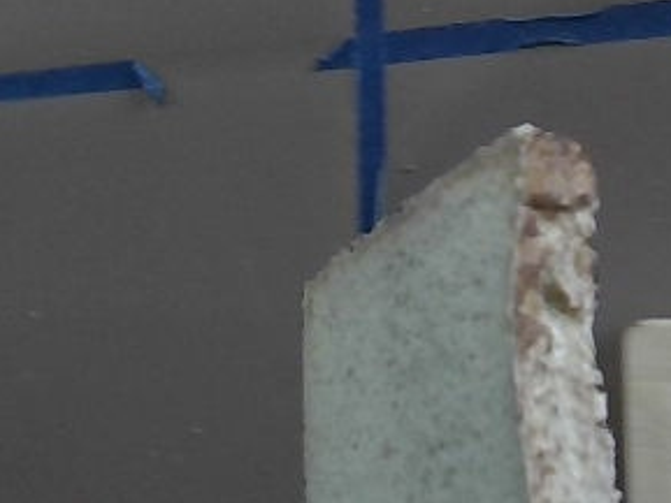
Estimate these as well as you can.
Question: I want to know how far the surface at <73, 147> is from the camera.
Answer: Somewhere near 40.7 centimeters.

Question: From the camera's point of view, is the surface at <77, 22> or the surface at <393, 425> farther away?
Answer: The surface at <77, 22> is the more distant one.

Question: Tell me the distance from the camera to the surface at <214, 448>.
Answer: The depth is 37.2 centimeters.

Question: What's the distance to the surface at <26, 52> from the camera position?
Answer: Depth: 41.9 centimeters.

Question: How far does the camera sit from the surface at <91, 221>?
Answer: Looks like 40.2 centimeters.

